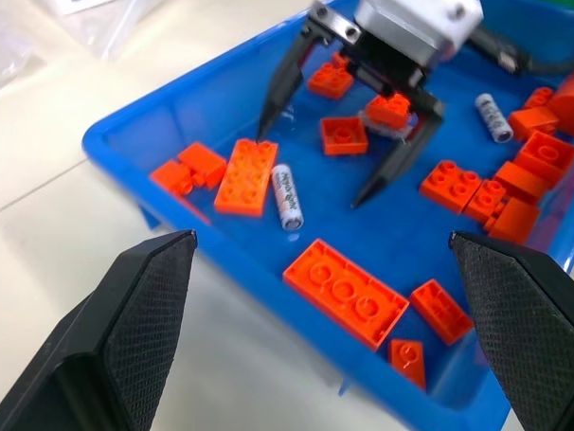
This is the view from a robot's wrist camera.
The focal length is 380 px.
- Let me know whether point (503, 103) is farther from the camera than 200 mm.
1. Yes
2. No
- 1
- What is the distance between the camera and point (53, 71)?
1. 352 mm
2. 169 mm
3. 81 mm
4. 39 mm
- 1
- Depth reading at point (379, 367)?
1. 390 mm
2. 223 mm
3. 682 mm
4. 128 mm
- 4
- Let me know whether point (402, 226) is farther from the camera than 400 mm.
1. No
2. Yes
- 1
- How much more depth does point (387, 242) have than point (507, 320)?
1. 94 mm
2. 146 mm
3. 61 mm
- 2
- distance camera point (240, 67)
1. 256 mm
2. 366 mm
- 1
